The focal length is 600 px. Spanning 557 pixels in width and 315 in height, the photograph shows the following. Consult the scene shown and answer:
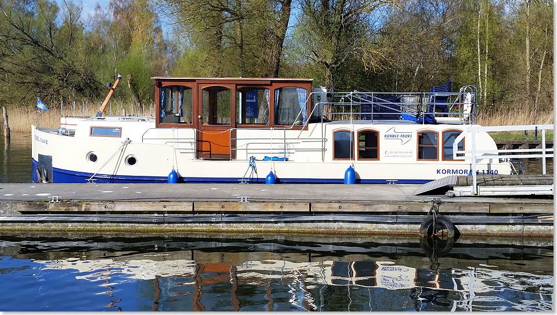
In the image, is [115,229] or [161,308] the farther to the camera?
[115,229]

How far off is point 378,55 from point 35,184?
17.3 meters

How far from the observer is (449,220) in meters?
11.4

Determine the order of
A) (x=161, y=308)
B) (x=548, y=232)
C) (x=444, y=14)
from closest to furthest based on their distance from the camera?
(x=161, y=308)
(x=548, y=232)
(x=444, y=14)

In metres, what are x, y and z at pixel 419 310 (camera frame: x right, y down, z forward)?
(1.88, 2.04, 7.98)

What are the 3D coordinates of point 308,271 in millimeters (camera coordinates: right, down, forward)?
(489, 1825, 9633)

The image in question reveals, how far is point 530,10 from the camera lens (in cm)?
3506

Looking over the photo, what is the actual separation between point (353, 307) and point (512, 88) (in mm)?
31928

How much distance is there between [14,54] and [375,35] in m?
27.2

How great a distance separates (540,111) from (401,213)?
25881 mm

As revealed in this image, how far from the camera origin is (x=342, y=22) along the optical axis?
27.7 metres

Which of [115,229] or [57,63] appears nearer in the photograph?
[115,229]

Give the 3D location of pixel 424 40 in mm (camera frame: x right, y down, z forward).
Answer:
(7408, -5950, 30469)

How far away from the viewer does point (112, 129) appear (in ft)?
51.4

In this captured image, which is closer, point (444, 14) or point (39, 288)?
point (39, 288)

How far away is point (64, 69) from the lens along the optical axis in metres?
43.9

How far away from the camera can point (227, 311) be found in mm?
7883

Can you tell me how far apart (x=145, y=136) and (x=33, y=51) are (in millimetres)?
32238

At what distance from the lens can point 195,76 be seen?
29.7 metres

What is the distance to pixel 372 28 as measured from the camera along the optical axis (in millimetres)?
28391

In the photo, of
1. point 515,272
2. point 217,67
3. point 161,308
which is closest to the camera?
point 161,308

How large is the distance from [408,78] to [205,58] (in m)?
11.9

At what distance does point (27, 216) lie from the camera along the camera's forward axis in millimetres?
11711
